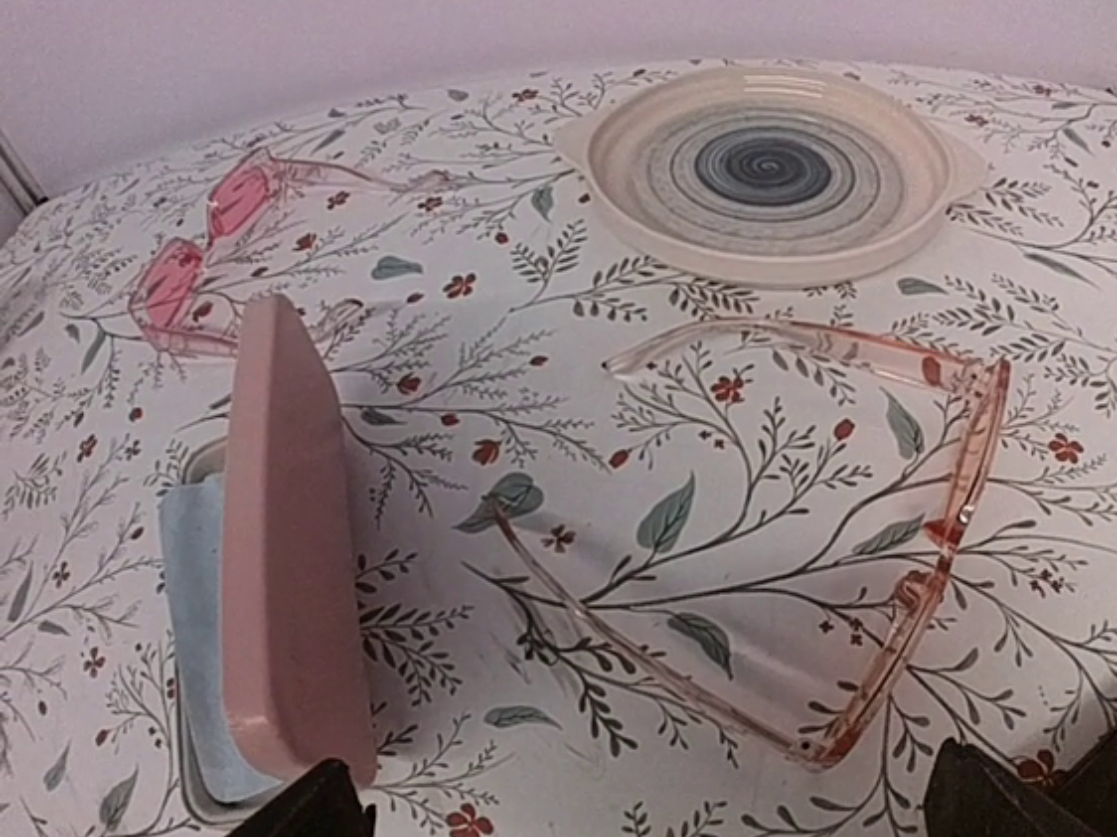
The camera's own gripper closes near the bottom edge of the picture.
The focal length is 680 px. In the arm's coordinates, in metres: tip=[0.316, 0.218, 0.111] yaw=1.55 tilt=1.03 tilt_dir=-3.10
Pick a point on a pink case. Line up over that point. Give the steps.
Pink case: at (299, 704)
Where the gripper would land: (685, 824)
Gap right in the image ~ -0.086 m
Gap up in the image ~ 0.021 m
Image right, in the arm's axes = (cos(yaw), sin(yaw)) = (cos(1.55), sin(1.55)) = (0.021, 1.000)
Image up, in the arm's axes = (-sin(yaw), cos(yaw)) = (-1.000, 0.021)
Move = gap right * image right + gap up * image up = -0.086 * (0.021, 1.000) + 0.021 * (-1.000, 0.021) = (-0.023, -0.086) m
New position = tip + move = (0.316, 0.218) + (-0.023, -0.086) = (0.293, 0.132) m
Distance to move = sqrt((-0.023)**2 + (-0.086)**2) = 0.089 m
Already lined up (within 0.02 m)? 0.089 >= 0.02, so no
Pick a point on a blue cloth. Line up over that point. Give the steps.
Blue cloth: at (191, 507)
Where the gripper would land: (685, 824)
Gap right in the image ~ -0.200 m
Gap up in the image ~ 0.110 m
Image right, in the arm's axes = (cos(yaw), sin(yaw)) = (cos(1.55), sin(1.55)) = (0.021, 1.000)
Image up, in the arm's axes = (-sin(yaw), cos(yaw)) = (-1.000, 0.021)
Move = gap right * image right + gap up * image up = -0.200 * (0.021, 1.000) + 0.110 * (-1.000, 0.021) = (-0.114, -0.198) m
New position = tip + move = (0.316, 0.218) + (-0.114, -0.198) = (0.202, 0.020) m
Distance to move = sqrt((-0.114)**2 + (-0.198)**2) = 0.228 m
Already lined up (within 0.02 m)? 0.228 >= 0.02, so no
